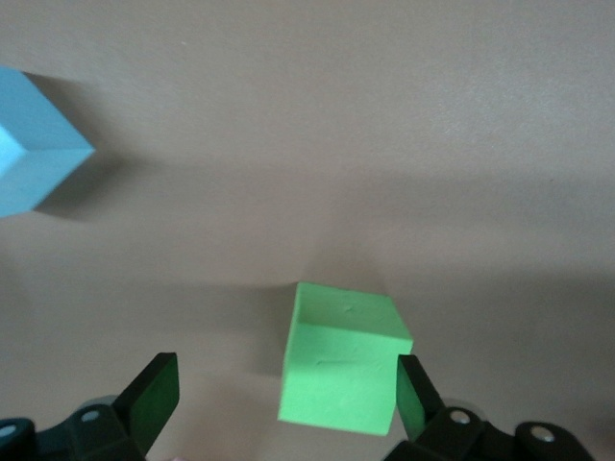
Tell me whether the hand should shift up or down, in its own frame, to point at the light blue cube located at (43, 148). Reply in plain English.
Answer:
In the gripper's frame, pointing straight at the light blue cube located at (43, 148) requires the gripper to move up.
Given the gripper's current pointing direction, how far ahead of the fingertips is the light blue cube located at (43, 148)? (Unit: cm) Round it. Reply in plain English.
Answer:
Something like 3 centimeters.
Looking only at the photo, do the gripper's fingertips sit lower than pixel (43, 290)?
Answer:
Yes.
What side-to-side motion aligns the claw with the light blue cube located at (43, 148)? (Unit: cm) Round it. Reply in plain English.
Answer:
Roughly 12 centimeters to the left for the light blue cube located at (43, 148).
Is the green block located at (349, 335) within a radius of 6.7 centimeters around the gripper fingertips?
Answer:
yes
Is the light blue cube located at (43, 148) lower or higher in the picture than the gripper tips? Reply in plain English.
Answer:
In the picture, the light blue cube located at (43, 148) appears higher than the gripper tips.
